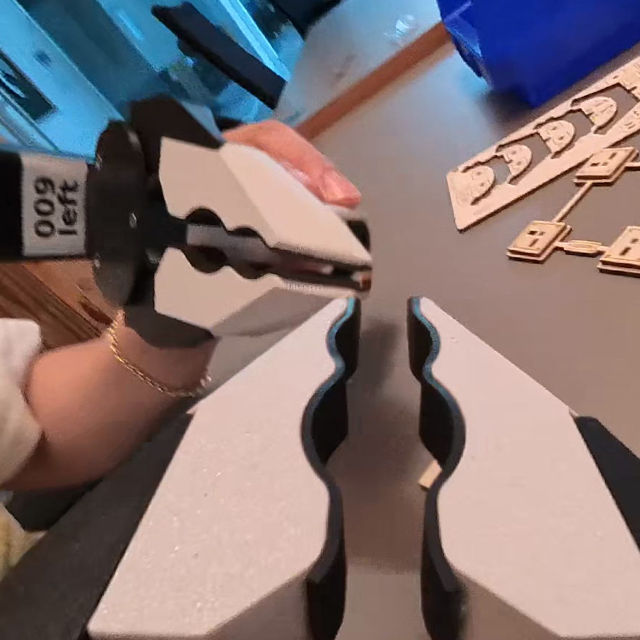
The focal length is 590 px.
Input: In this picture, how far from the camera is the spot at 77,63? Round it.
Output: 212 in
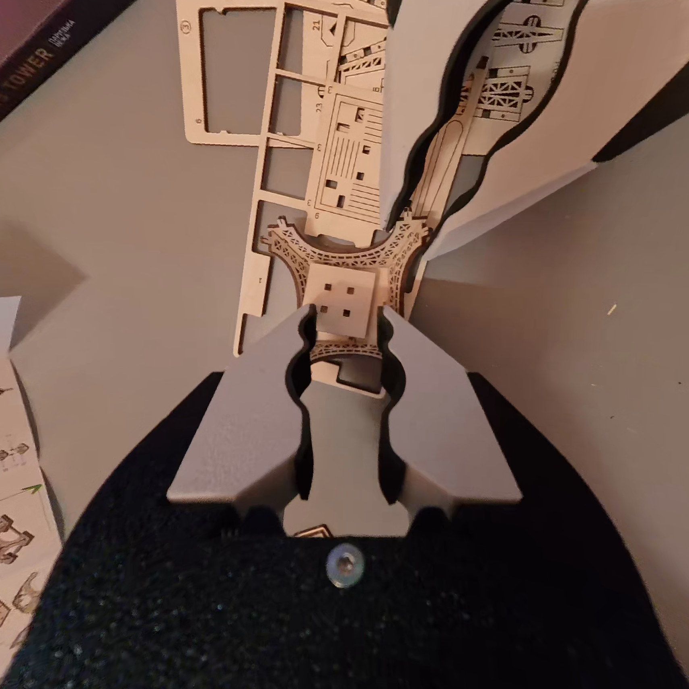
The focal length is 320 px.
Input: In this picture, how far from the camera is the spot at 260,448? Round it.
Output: 3 in
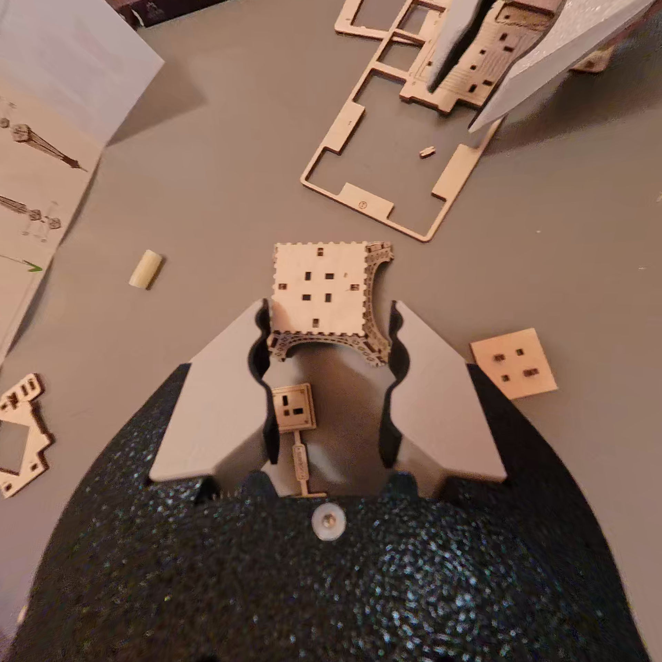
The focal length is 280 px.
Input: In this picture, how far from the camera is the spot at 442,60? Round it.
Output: 5 in
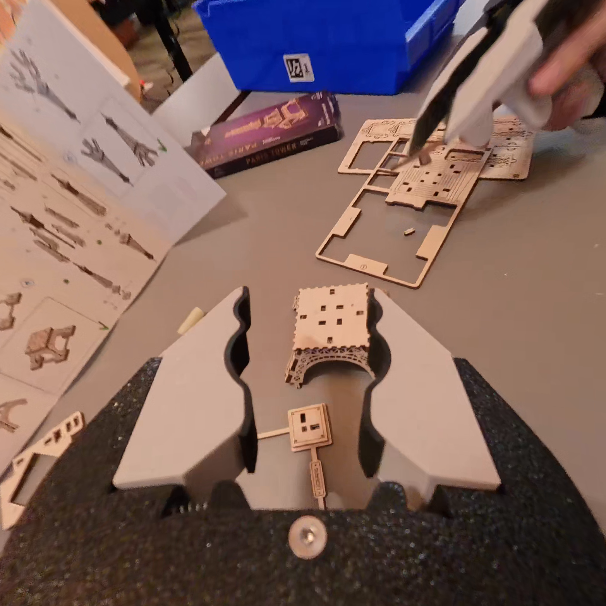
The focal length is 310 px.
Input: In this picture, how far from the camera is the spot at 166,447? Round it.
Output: 3 in
